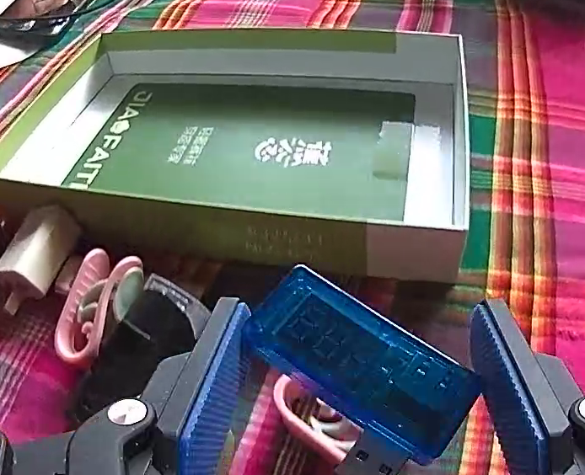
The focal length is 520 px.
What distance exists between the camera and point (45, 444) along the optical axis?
0.257ft

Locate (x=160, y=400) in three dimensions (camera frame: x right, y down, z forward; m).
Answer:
(-0.023, 0.029, 0.086)

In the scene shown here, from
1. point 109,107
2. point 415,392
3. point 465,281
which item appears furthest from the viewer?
point 109,107

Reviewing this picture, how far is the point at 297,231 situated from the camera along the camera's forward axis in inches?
7.92

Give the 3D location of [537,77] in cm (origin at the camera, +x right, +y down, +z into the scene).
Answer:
(15.7, -10.2, 29.6)

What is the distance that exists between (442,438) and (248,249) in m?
0.13

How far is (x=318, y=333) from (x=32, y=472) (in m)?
0.07

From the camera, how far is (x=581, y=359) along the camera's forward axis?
0.575 ft

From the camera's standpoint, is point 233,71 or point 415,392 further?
point 233,71

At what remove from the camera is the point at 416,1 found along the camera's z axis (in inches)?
14.87

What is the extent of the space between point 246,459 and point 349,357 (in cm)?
8.3

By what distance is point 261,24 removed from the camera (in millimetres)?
374

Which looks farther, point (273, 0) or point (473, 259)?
point (273, 0)

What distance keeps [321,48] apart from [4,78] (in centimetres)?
27.7

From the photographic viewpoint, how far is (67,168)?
282 millimetres

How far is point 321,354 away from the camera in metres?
0.12

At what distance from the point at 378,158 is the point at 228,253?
9.2cm

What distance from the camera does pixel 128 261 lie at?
0.650 ft

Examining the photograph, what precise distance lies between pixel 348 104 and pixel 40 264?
0.615 ft

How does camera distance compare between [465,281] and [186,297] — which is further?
[465,281]

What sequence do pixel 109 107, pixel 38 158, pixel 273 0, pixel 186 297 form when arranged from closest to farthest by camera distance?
1. pixel 186 297
2. pixel 38 158
3. pixel 109 107
4. pixel 273 0

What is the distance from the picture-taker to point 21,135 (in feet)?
0.87

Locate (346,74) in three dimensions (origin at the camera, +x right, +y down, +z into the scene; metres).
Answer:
(0.032, -0.099, 0.303)
